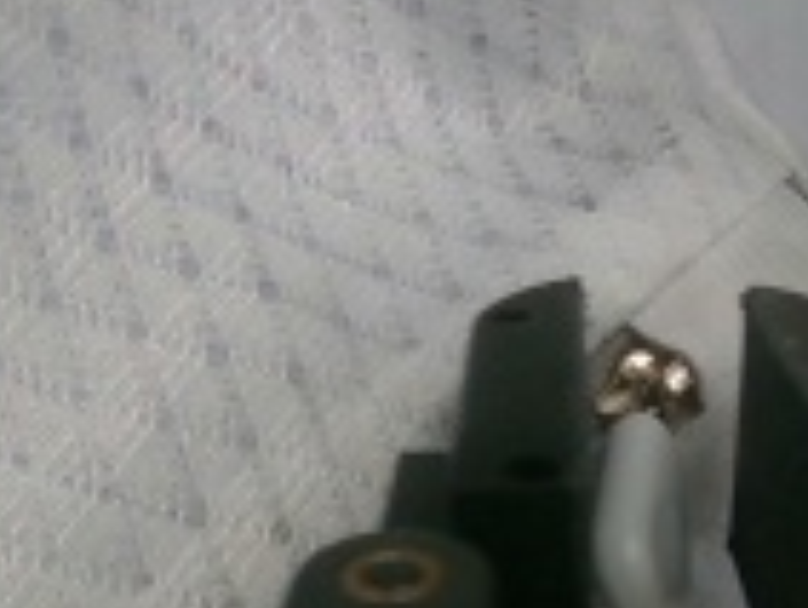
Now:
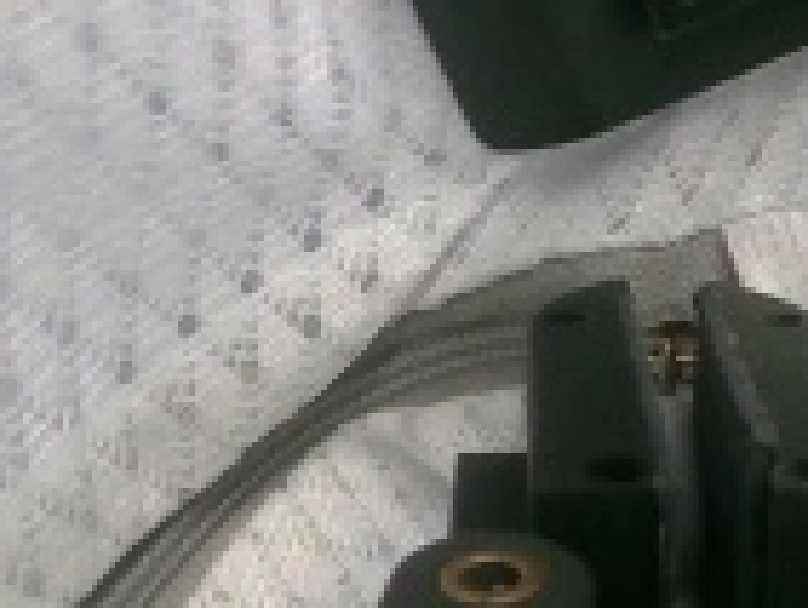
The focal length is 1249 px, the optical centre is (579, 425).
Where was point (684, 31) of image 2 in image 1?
moved
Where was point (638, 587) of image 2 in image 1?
on the gripper
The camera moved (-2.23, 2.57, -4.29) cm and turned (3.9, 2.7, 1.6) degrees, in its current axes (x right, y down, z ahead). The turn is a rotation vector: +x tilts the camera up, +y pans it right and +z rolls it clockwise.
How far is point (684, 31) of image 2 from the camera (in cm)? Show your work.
Same point in image 1: it moved, so can't triangulate
Estimated depth ≈ 10.1 cm
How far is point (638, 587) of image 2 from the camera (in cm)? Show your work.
Same point in image 1: it moves with the camera, so can't triangulate
Estimated depth ≈ 8.4 cm
